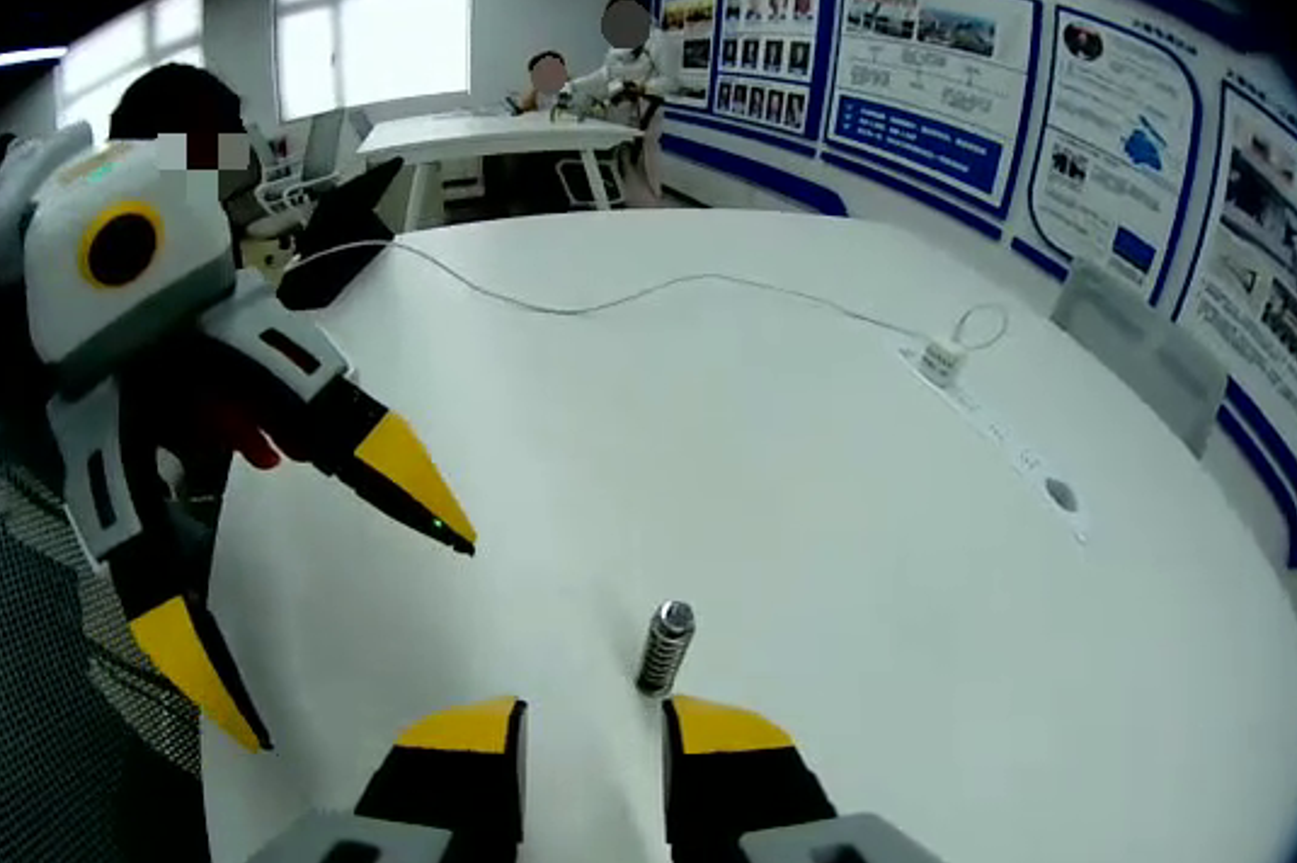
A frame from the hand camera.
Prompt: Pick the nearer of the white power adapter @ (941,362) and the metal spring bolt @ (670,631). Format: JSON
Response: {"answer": "metal spring bolt"}

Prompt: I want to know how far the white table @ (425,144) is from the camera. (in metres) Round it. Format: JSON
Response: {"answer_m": 1.61}

